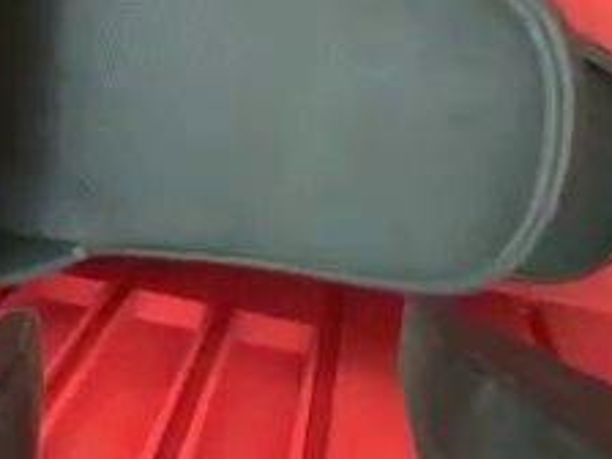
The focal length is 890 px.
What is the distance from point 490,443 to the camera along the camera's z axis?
3.47 inches

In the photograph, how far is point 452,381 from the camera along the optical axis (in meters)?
0.096

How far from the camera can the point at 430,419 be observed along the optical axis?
0.332ft

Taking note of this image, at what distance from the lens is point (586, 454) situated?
74 millimetres
